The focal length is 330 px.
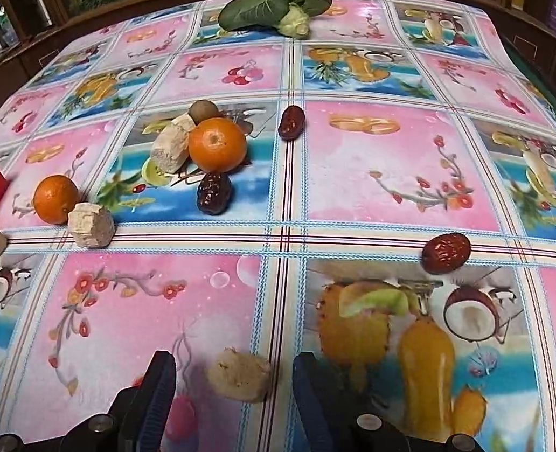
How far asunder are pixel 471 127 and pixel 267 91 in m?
0.179

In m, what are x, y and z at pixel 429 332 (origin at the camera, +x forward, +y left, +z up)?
(0.137, -0.072, -0.046)

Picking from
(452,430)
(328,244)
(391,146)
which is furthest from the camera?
(391,146)

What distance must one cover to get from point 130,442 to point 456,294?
0.507ft

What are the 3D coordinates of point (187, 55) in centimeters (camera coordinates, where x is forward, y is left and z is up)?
(36.3, 10.3, 21.6)

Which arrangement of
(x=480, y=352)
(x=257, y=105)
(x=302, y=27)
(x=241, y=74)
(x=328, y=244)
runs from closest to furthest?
(x=480, y=352) < (x=328, y=244) < (x=257, y=105) < (x=241, y=74) < (x=302, y=27)

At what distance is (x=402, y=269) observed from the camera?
159 millimetres

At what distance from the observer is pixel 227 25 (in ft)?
1.285

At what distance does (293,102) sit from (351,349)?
0.654 feet

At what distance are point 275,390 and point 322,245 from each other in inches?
3.03

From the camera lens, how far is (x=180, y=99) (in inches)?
11.15

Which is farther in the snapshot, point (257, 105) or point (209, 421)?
point (257, 105)

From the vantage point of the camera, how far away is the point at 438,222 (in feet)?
0.583

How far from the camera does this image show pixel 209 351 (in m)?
0.137

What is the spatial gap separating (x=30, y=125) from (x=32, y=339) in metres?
0.312

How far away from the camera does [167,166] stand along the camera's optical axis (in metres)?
0.211

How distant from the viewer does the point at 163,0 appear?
101.2 centimetres

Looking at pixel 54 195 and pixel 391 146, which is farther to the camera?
pixel 391 146

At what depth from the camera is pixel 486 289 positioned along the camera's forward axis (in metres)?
0.149

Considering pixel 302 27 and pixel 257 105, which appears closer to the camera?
pixel 257 105

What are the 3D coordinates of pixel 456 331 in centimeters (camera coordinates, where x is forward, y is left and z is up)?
(13.7, -8.7, -4.6)

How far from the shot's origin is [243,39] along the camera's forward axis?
38.3 cm

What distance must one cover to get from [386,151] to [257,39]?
267mm
